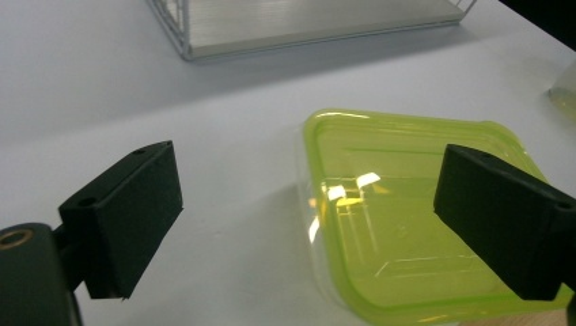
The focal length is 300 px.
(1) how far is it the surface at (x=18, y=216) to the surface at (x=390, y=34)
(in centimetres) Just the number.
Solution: 37.5
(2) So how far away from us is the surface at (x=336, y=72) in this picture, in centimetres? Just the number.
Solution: 27.9
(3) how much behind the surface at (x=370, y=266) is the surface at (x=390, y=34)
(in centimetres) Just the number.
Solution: 17.7
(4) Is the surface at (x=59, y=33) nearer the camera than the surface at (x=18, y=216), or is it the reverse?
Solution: surface at (x=18, y=216)
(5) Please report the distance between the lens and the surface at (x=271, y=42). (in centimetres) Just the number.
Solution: 26.3
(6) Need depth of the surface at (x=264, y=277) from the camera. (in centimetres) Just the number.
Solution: 15.6
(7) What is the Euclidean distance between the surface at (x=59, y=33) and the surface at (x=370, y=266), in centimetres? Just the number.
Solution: 27.0
